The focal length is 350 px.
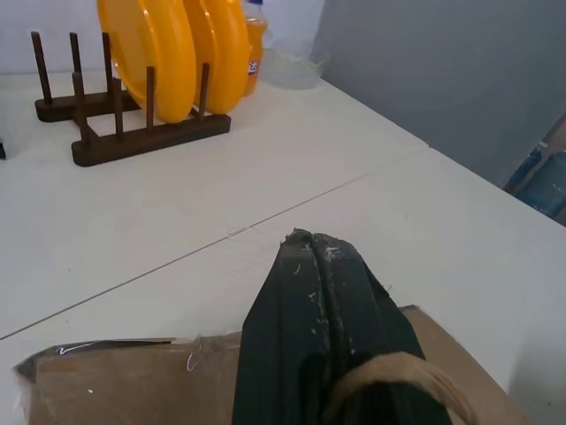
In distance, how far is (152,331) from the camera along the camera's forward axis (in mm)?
252

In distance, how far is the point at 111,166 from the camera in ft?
1.216

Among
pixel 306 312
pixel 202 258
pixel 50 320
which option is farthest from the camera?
pixel 202 258

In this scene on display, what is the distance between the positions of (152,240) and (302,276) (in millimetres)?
271

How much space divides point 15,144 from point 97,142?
84 mm

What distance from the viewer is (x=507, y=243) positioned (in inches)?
17.65

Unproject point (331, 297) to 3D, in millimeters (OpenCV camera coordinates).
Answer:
(9, 15, 66)

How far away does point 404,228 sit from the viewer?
0.416 metres

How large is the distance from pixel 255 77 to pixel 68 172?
1.072 feet

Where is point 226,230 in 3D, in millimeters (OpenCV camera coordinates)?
(-54, 14, 343)

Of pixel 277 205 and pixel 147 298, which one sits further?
pixel 277 205

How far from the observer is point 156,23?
32.3 cm

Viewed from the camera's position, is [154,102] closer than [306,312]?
No

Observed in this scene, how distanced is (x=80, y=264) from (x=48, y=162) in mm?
142

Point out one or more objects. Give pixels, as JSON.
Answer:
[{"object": "tan cord handle", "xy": [389, 367]}]

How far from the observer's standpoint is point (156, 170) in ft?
1.256

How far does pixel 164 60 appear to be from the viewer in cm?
33.8

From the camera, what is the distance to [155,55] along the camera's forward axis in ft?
1.112
